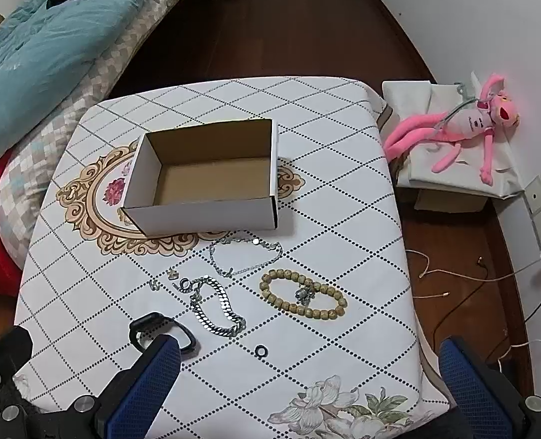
Question: How much distance separates the camera from the pink plush toy at pixel [459, 130]?
Answer: 28.2in

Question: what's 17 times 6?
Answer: 102

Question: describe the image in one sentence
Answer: An open, empty box sits on a table with a white diamond-patterned cloth, with bracelets, a ring and a black wristband laid out in front of it and a pink plush toy off to the right.

Question: quick q: the spot at pixel [346, 221] under 26in from the cam? (Y/N)
Answer: Y

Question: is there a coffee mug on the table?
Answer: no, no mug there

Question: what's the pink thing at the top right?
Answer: a plush toy

Question: Could you estimate how far the spot at pixel [398, 288] is from the camera?
Answer: 12.8in

